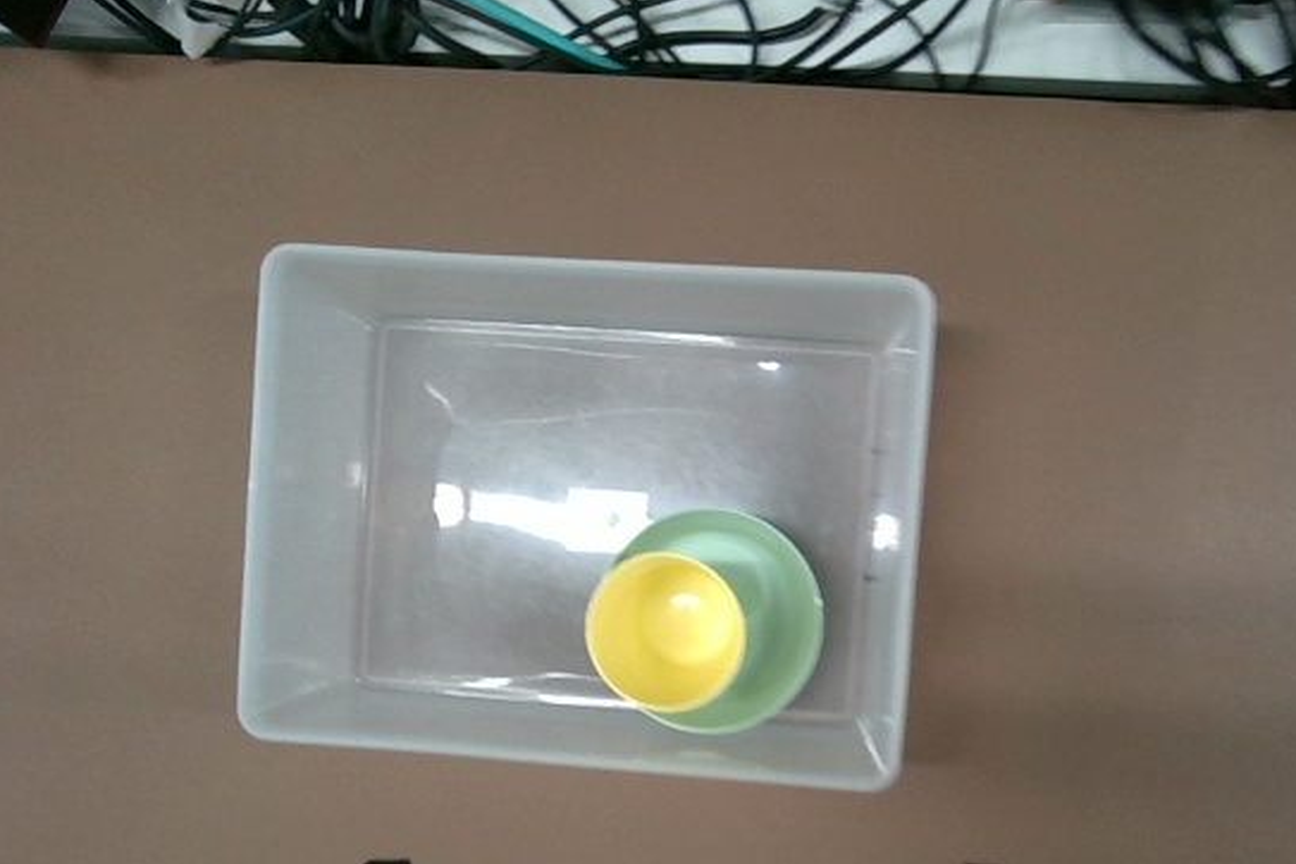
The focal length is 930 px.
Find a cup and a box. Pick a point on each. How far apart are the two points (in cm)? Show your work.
Cup: at (667, 628), depth ~ 44.8 cm
Box: at (452, 442), depth ~ 53.9 cm
Difference in the image plane ~ 16.8 cm
Depth difference = 53.9 - 44.8 = 9.1 cm
Total distance = sqrt(difference in the image plane**2 + depth difference**2) = sqrt(16.8**2 + 9.1**2) = 19.1 cm
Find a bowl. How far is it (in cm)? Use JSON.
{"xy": [784, 633], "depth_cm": 48.0}
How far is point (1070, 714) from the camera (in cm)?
52.6
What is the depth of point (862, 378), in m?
0.526
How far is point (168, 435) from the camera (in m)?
0.546
